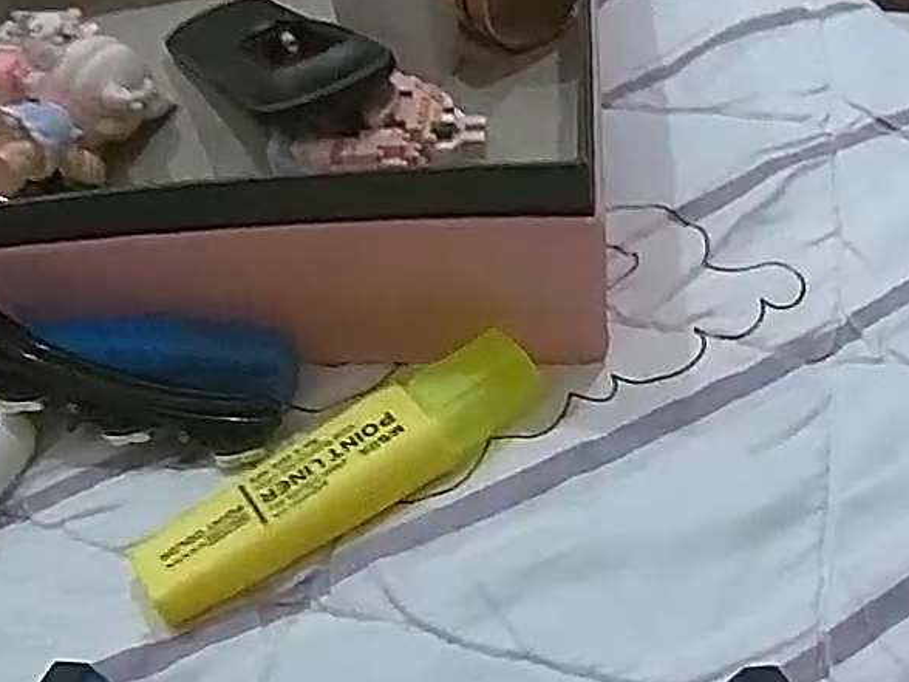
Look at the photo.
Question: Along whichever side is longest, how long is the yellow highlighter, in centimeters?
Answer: 10.1 cm end to end.

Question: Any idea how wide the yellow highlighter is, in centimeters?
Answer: Approximately 2.5 cm.

